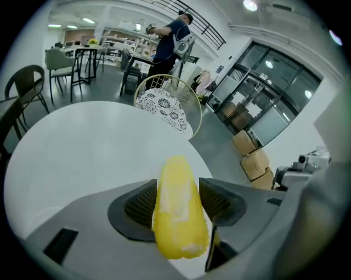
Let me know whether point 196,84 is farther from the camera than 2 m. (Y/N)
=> Y
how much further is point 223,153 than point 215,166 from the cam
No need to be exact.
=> ~0.4 m
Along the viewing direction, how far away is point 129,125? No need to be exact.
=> ~0.2 m
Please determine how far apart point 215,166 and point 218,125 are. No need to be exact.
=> ~1.9 m
